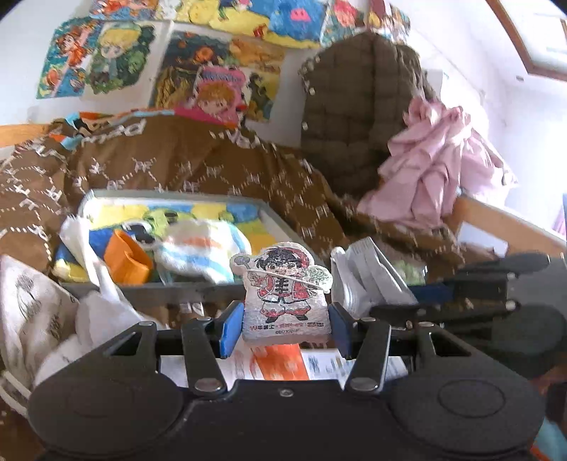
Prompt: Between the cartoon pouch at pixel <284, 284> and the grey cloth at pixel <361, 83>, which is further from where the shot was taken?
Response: grey cloth

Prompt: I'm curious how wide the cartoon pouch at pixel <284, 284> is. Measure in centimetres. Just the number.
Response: 5.3

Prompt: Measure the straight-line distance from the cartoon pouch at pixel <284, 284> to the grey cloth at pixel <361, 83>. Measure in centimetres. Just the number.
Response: 84.4

